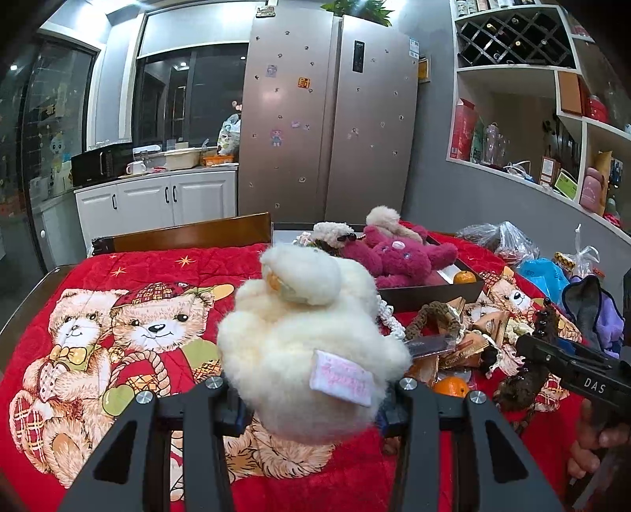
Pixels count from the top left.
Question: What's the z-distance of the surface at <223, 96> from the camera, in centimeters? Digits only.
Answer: 144.2

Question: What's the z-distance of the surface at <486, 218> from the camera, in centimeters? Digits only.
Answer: 79.5

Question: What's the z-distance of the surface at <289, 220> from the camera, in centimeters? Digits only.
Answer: 121.5

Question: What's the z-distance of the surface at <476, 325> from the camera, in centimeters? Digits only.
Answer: 23.3

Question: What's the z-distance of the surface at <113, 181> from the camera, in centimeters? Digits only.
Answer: 116.7

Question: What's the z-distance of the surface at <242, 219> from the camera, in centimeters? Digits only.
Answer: 54.2

